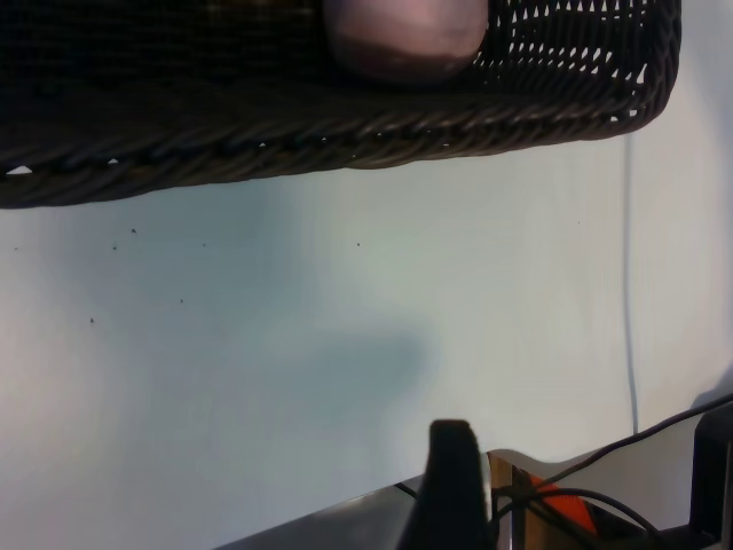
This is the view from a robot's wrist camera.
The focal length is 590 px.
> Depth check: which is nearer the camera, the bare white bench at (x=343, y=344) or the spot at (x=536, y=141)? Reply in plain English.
Of the bare white bench at (x=343, y=344) and the spot at (x=536, y=141), nearest the camera position is the spot at (x=536, y=141).
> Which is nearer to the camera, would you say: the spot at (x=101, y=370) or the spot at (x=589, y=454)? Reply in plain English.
Between the spot at (x=589, y=454) and the spot at (x=101, y=370), the nearer to the camera turns out to be the spot at (x=101, y=370).
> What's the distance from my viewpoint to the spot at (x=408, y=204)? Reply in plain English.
Seen from the camera, the spot at (x=408, y=204) lies at a depth of 13.1 inches.
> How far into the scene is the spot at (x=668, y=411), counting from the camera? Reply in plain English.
From where the picture was taken, the spot at (x=668, y=411) is about 19.3 inches away.
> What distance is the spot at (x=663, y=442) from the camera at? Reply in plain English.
The spot at (x=663, y=442) has a depth from the camera of 19.6 inches.
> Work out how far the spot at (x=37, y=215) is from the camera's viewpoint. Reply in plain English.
The spot at (x=37, y=215) is at a depth of 9.7 inches.
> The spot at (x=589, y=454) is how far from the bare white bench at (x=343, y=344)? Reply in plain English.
The distance separating the bare white bench at (x=343, y=344) and the spot at (x=589, y=454) is roughly 9.4 inches.
